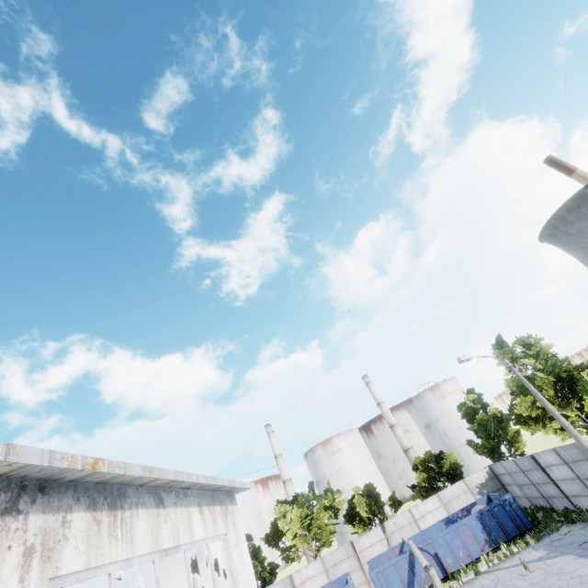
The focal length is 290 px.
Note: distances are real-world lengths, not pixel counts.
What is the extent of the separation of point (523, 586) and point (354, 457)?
45555 millimetres

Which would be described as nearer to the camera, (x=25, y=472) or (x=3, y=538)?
(x=3, y=538)

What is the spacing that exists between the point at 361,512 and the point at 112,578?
102 feet

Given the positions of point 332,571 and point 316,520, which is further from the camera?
point 316,520

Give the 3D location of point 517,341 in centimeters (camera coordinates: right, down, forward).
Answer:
(1687, 357, 2217)

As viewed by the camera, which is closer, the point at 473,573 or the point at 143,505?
the point at 143,505

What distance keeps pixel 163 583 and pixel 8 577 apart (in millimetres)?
7697

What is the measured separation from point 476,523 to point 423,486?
33.3ft

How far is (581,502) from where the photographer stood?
62.4 feet

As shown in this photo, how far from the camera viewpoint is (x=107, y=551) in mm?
4062

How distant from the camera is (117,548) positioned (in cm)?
425

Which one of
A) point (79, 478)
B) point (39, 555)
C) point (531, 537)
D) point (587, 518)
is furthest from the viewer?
point (531, 537)

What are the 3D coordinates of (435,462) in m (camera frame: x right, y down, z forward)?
(15.14, 18.10, 31.56)

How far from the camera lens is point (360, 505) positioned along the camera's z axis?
28531mm

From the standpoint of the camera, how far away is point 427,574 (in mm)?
20016

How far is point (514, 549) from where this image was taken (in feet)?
61.6

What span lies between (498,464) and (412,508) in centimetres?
882

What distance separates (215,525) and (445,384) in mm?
64804

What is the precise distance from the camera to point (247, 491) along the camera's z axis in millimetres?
59062

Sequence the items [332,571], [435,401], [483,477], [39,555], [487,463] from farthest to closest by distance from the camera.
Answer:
[435,401]
[487,463]
[483,477]
[332,571]
[39,555]

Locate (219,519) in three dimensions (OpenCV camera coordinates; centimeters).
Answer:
(-194, 586, 764)

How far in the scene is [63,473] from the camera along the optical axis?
3.66 meters

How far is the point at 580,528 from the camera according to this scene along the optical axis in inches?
683
